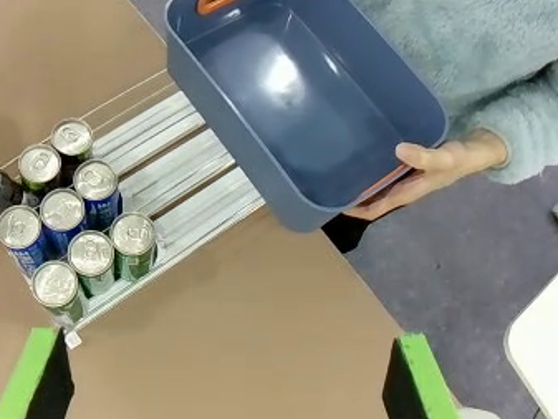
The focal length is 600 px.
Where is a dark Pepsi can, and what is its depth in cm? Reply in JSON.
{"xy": [62, 211], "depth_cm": 66.0}
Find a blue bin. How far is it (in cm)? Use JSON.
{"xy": [297, 83], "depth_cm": 69.4}
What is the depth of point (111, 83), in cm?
89.5
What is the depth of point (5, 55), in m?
0.894
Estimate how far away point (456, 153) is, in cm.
60.0
